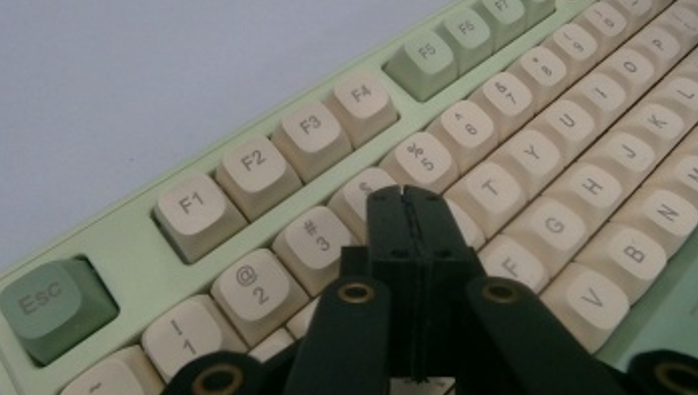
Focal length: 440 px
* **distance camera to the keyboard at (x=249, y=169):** 11.6 cm.
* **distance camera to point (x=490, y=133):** 12.9 cm.
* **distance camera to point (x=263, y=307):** 10.1 cm.
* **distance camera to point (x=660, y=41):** 15.6 cm.
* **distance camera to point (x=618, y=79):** 14.6 cm.
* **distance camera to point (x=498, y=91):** 13.6 cm.
